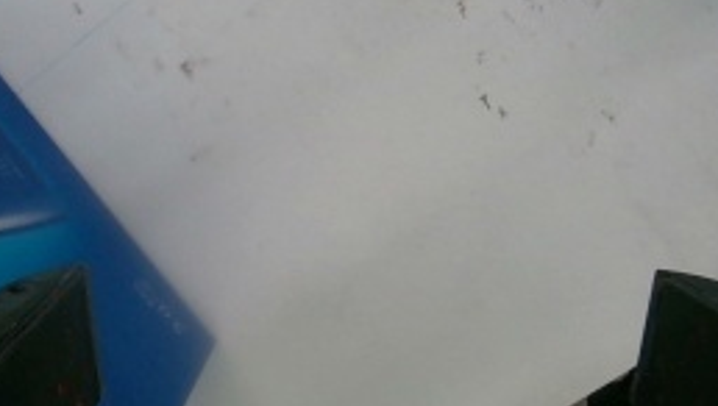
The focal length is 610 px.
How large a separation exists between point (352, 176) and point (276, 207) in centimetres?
4.0

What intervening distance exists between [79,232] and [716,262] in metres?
0.31

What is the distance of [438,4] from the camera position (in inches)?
11.59

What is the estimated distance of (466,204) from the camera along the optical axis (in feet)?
1.01

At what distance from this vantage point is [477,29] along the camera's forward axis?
11.71 inches

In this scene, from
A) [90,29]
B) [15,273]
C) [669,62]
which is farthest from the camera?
[669,62]

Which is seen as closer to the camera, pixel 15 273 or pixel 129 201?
pixel 15 273

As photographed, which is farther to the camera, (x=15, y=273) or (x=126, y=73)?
(x=126, y=73)

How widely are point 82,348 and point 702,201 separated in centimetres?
31.5

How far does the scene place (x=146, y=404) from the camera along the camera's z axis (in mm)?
214

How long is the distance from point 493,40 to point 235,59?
4.84 inches

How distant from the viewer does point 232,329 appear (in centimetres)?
31.0

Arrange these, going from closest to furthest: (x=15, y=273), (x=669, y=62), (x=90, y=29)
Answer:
(x=15, y=273), (x=90, y=29), (x=669, y=62)

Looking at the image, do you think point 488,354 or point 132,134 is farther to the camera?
point 488,354

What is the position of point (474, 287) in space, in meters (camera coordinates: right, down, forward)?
(0.059, 0.044, 0.316)

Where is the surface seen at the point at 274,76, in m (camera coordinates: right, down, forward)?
(-0.041, -0.060, 0.294)

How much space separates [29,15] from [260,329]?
192 mm

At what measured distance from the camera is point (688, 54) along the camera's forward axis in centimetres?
30.8

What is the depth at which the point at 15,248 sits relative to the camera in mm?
202

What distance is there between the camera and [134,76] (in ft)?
0.95

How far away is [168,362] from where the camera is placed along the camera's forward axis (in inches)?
9.83

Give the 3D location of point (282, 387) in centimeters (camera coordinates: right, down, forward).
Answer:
(-4.1, 10.0, 31.7)
